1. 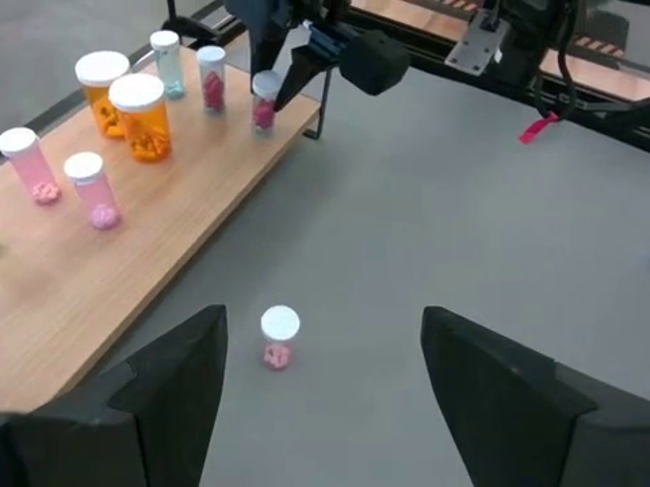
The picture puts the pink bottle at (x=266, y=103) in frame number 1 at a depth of 16 inches.
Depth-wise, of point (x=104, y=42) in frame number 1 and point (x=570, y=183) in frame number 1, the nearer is point (x=570, y=183) in frame number 1.
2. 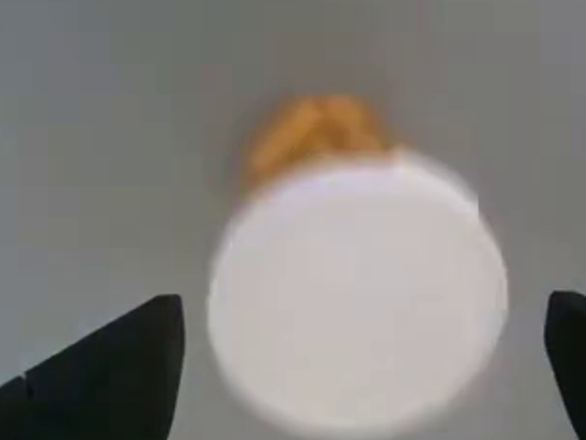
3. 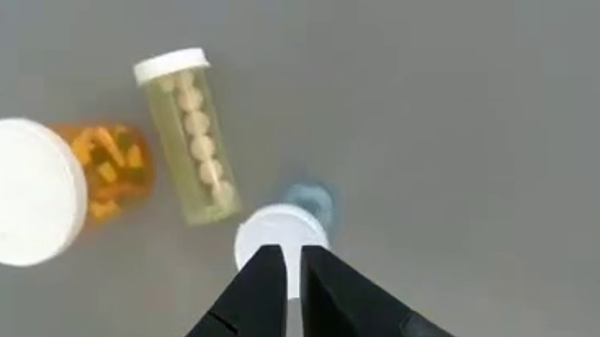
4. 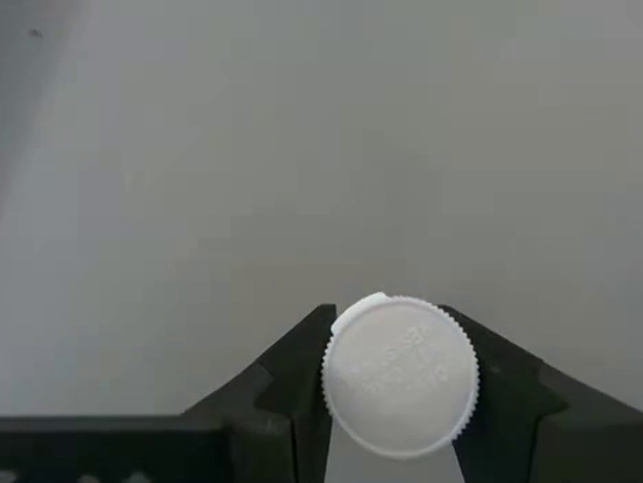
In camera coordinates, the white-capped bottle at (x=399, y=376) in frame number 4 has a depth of 3 inches.
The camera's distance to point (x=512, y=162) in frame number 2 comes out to 6 inches.
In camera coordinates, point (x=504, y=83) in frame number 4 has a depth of 6 inches.
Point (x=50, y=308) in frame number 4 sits 6 inches from the camera.
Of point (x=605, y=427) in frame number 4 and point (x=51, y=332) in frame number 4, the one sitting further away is point (x=51, y=332) in frame number 4.
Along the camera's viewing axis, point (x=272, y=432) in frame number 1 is 12 inches out.
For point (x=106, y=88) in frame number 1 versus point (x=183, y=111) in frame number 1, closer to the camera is point (x=106, y=88) in frame number 1.
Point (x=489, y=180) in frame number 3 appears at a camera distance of 8 inches.
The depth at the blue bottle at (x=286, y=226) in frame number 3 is 6 inches.
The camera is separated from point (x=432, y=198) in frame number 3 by 8 inches.
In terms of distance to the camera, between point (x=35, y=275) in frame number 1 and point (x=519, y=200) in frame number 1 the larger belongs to point (x=519, y=200) in frame number 1.
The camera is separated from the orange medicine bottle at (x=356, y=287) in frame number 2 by 4 inches.
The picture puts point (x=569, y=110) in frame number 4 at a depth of 5 inches.
